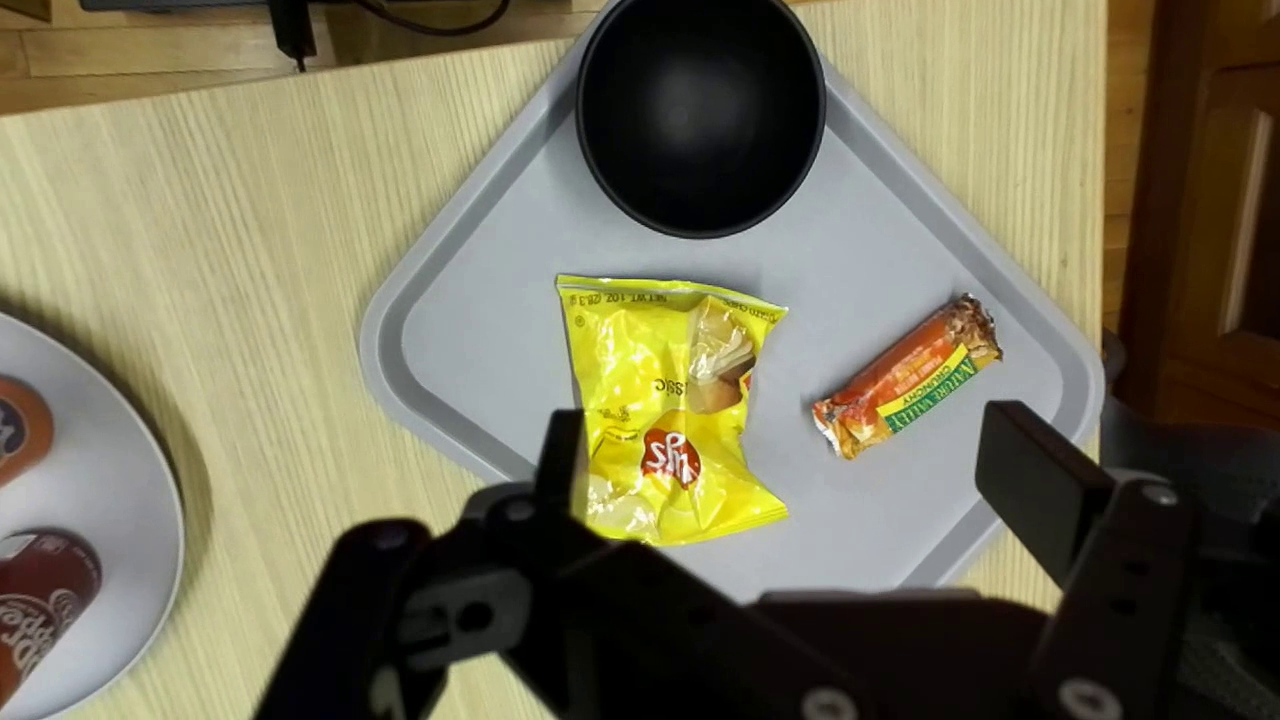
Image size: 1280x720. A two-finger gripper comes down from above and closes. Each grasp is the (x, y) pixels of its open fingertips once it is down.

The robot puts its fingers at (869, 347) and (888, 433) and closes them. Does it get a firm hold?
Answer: Yes

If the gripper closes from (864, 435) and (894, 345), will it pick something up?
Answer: No

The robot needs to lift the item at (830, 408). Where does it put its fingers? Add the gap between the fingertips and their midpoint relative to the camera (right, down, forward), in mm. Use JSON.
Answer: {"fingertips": [[843, 345], [892, 447]], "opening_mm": 81, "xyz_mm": [141, 30, 466]}

